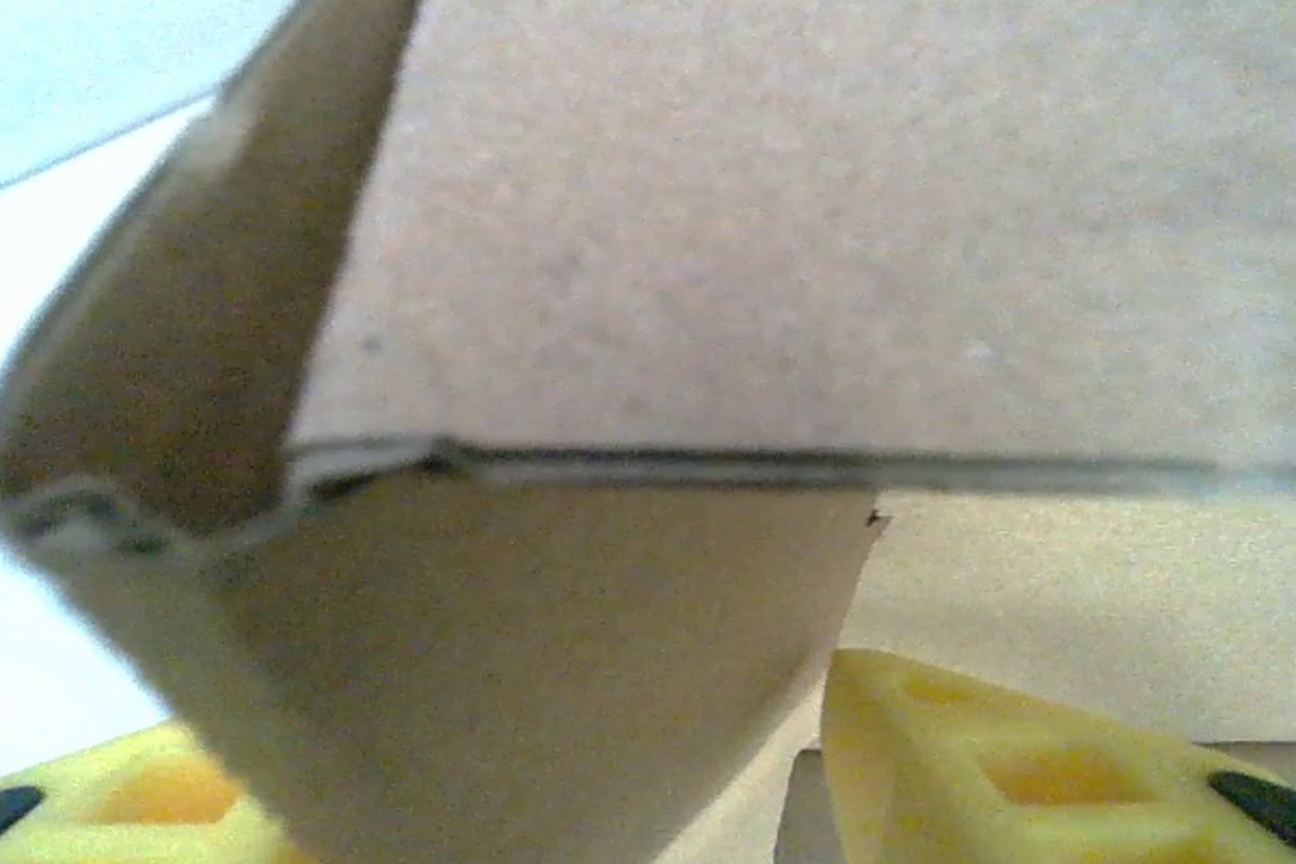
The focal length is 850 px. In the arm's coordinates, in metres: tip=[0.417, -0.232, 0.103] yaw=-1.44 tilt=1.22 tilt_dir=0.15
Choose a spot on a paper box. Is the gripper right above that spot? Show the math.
Paper box: pixel (616, 299)
Spot straight below the gripper: (620, 695)
Offset right in the picture ≈ 0.003 m
Offset up in the picture ≈ -0.005 m (measured in the arm's xy plane; from this camera angle, the point appears above the landing spot)
Picture right, in the arm's axes = (cos(yaw), sin(yaw)) = (cos(-1.44), sin(-1.44)) = (0.130, -0.991)
Picture up, in the arm's axes = (-sin(yaw), cos(yaw)) = (0.991, 0.130)
Move = offset right × picture right + offset up × picture up = 0.003 × (0.130, -0.991) + (-0.005) × (0.991, 0.130) = (-0.005, -0.004) m
Goal = tip + move = (0.417, -0.232) + (-0.005, -0.004) = (0.412, -0.236) m
Length of the move = √((-0.005)² + (-0.004)²) = 0.006 m
Lined up (within 0.02 m)? 0.006 < 0.02, so yes
